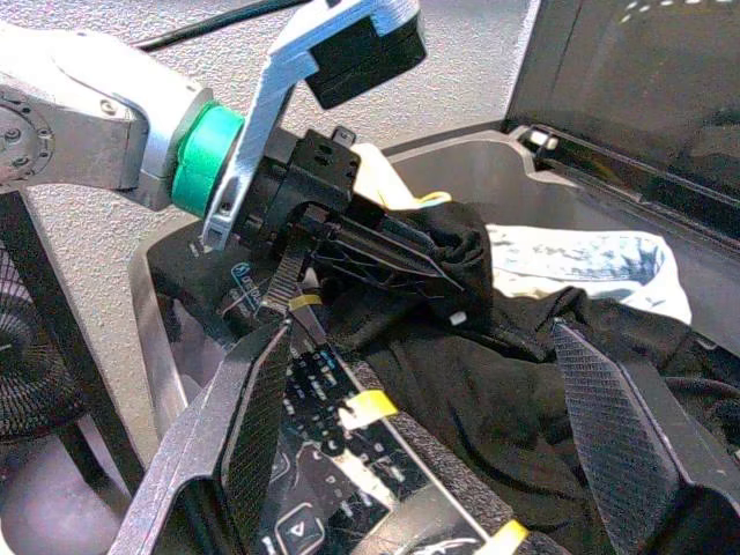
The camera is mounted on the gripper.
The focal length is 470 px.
Looking through the camera, the point at [541, 104] is about 43.6 cm away.
Measured in 3D, the distance from the point at [575, 352] to the point at [160, 361] is 20.9 cm.
The camera is separated from the point at [646, 535] by 7.3 cm.
The z-distance from the camera to the point at [575, 352] is 10.1 cm.
The actual distance between the point at [646, 535] and the point at [323, 235] is close to 14.8 cm.
